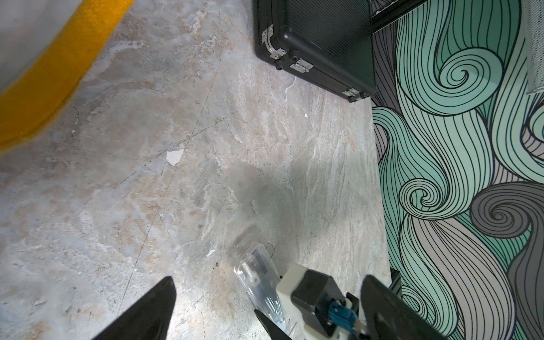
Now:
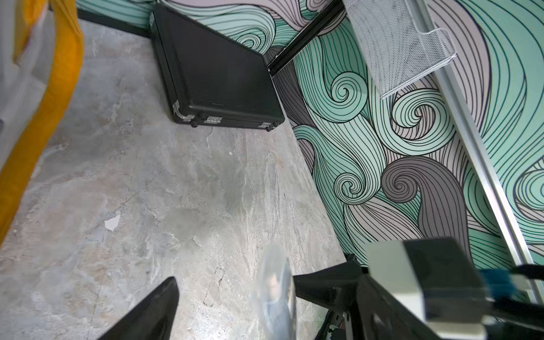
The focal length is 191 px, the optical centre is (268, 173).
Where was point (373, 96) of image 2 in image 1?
[507, 89]
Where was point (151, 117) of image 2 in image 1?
[234, 42]
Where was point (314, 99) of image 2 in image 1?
[411, 77]
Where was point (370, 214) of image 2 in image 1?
[439, 236]
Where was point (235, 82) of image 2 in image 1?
[337, 25]
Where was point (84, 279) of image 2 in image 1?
[136, 212]
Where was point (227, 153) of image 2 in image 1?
[303, 115]
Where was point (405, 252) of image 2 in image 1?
moved
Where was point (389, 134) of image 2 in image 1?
[512, 146]
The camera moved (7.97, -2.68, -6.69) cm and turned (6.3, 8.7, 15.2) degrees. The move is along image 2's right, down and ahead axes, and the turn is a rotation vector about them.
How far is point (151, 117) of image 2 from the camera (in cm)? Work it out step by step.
In image 1: (234, 42)
Lens distortion: small, but non-square pixels can throw off triangulation
Estimated depth ≈ 34.0 cm
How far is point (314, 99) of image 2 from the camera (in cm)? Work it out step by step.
In image 1: (411, 77)
Lens distortion: small, but non-square pixels can throw off triangulation
Estimated depth ≈ 68.2 cm
